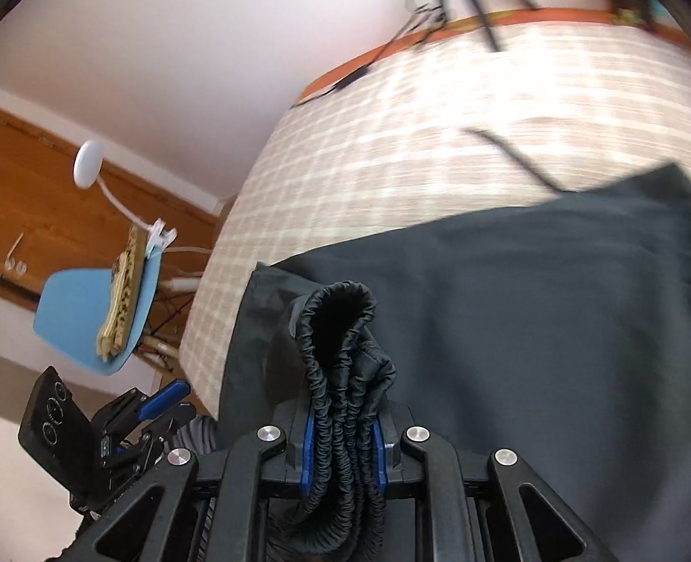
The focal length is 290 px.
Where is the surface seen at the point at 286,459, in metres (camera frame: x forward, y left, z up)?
(0.066, 0.015, -0.047)

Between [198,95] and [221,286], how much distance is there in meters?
0.67

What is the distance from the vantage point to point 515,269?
14.3 cm

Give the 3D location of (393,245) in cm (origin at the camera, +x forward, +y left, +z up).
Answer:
(20.3, -3.4, 2.5)

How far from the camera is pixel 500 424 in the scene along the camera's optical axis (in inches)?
4.56

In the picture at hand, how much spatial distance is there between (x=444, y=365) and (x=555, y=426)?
0.232 ft

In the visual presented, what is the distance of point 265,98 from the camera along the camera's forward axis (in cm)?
63.2

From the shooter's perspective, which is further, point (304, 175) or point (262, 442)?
point (304, 175)

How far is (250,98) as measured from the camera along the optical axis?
642 mm

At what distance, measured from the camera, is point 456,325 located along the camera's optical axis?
0.504 ft

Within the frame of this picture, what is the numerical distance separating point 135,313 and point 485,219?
0.71m

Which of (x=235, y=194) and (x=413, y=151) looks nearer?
(x=413, y=151)

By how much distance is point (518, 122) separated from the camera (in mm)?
176

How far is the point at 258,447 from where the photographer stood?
66 millimetres

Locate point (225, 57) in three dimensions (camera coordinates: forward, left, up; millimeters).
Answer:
(495, 270, 525)

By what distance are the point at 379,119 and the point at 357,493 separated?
329 millimetres

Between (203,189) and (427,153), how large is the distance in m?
1.49

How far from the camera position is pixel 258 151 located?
0.92 m

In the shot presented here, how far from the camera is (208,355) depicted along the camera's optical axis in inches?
13.12

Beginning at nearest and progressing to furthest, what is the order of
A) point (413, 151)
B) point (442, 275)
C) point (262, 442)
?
point (262, 442)
point (442, 275)
point (413, 151)

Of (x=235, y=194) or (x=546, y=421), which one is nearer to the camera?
(x=546, y=421)

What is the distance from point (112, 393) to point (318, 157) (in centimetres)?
165.4

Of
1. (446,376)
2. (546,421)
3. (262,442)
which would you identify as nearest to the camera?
(262,442)
